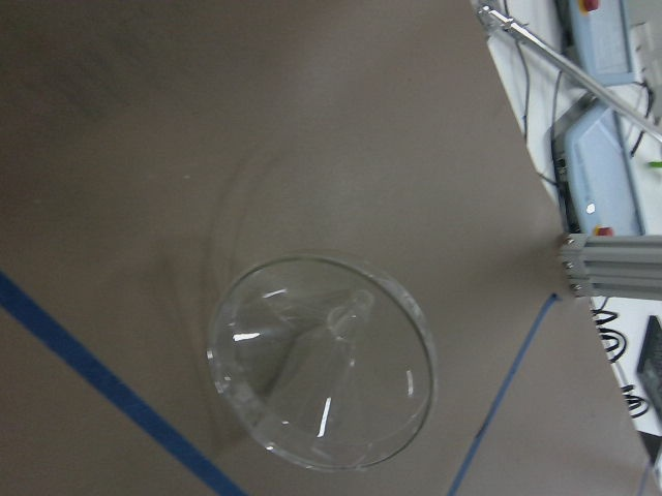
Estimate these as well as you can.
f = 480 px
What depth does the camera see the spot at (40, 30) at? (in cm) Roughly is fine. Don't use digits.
twenty centimetres
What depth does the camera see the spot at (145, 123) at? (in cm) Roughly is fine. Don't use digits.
twenty-three centimetres
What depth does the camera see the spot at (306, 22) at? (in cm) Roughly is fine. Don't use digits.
twenty-nine centimetres
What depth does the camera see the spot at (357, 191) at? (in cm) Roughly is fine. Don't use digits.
thirty-two centimetres
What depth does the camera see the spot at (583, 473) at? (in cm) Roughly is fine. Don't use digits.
fifty-five centimetres
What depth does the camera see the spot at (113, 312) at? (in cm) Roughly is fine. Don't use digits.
twenty-two centimetres
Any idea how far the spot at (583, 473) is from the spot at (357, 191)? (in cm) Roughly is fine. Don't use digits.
forty-six centimetres
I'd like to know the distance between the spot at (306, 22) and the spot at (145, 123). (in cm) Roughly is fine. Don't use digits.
twelve centimetres
